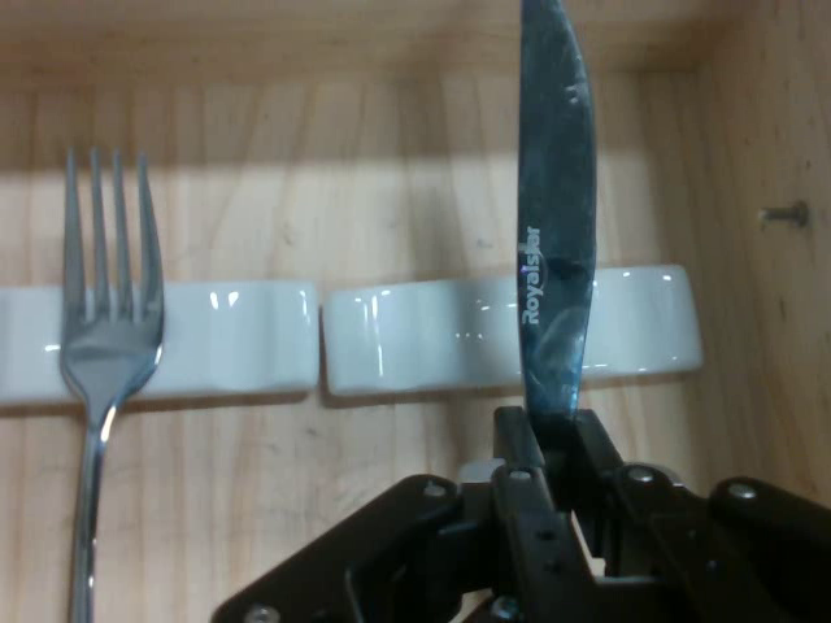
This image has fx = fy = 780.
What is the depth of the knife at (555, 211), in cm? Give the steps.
Physical size ≈ 1.7 cm
Edge pixels: (518, 211), (595, 211)
Apparent size = 595 − 518 = 77 px
Distance from the camera = focal length × physical size / apparent size = 780 × 1.7 / 77 = 17.2 cm
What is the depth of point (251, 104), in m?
0.262
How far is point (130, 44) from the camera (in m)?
0.237
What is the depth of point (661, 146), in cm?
26.9
